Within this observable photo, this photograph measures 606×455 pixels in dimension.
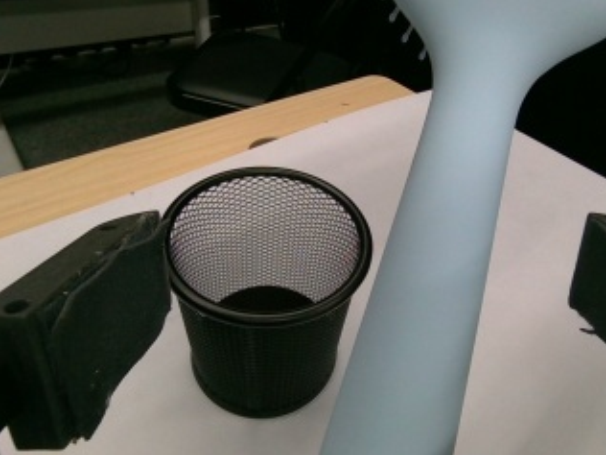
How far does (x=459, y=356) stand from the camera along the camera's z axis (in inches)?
3.84

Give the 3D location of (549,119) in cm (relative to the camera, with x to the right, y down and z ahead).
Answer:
(34.6, -15.1, 55.1)

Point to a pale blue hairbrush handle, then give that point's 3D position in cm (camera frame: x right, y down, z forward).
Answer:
(436, 285), at (3.2, 1.4, 9.8)

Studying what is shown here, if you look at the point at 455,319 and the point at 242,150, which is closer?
the point at 455,319

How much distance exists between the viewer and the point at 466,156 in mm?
99

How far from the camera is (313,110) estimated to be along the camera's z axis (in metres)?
0.50

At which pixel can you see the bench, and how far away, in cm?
[530, 361], 25.2 cm

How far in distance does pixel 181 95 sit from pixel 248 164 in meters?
0.65

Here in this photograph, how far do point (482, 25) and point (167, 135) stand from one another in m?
0.39

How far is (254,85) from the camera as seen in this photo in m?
0.96

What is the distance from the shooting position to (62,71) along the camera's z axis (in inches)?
71.18

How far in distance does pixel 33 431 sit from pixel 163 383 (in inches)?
7.11

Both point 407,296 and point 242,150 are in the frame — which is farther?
point 242,150

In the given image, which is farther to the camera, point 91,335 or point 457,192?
point 457,192

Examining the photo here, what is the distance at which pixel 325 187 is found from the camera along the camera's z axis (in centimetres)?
20.5

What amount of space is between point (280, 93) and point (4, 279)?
63.5 cm

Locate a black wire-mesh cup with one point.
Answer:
(263,285)

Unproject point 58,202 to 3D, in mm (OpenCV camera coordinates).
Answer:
(-197, -20, 357)

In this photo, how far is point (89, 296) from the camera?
0.07 m

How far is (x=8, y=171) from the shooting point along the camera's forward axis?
1.29 metres
